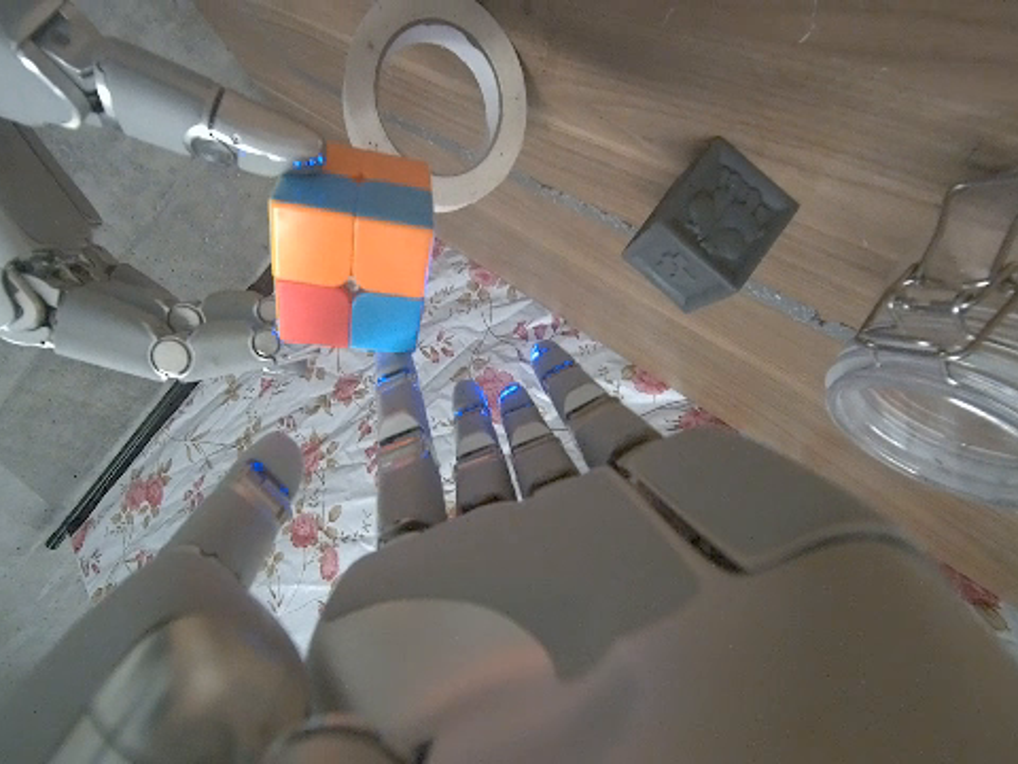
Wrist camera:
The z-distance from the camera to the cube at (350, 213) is 14.2 cm.
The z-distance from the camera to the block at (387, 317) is 16.2 cm.
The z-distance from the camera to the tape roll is 29.0 cm.
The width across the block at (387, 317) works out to 2.2 cm.
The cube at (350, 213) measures 4.7 cm across.
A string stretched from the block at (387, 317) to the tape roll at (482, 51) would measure 21.4 cm.
